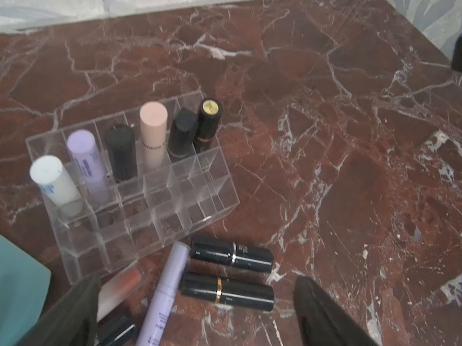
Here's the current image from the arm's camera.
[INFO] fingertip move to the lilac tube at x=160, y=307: 1.1 inches to the left, 4.2 inches down and 2.4 inches forward
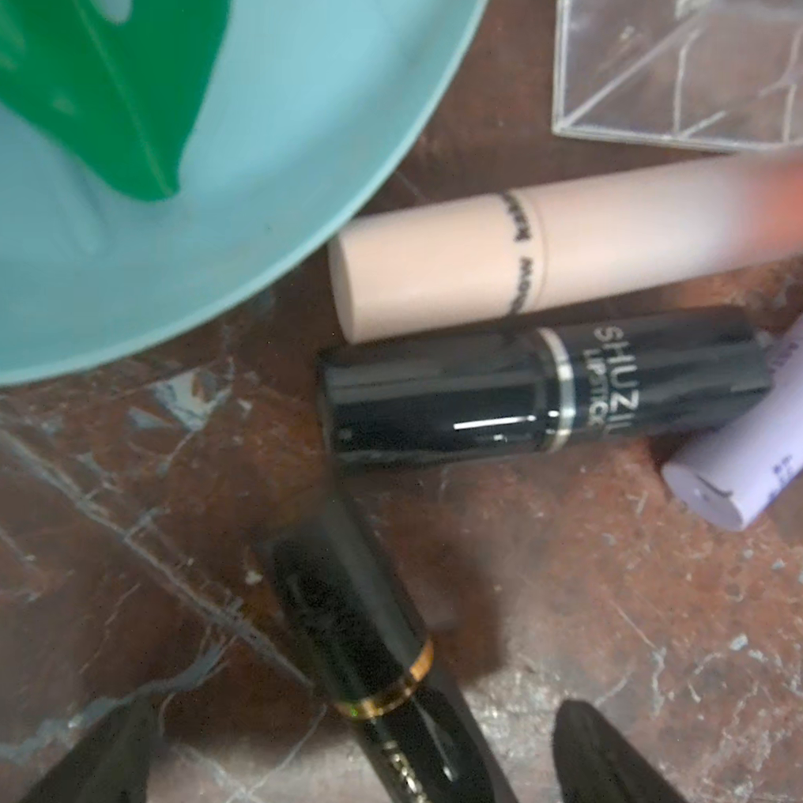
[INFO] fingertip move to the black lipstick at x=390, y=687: 0.3 inches to the right, 0.6 inches up and 0.1 inches back
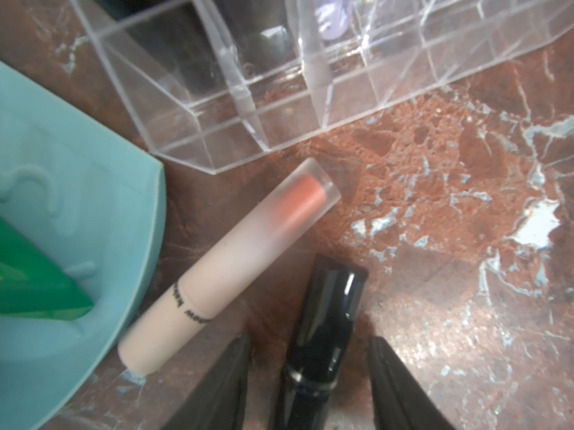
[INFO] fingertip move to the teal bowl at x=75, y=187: 3.7 inches to the left, 2.1 inches up and 1.2 inches forward
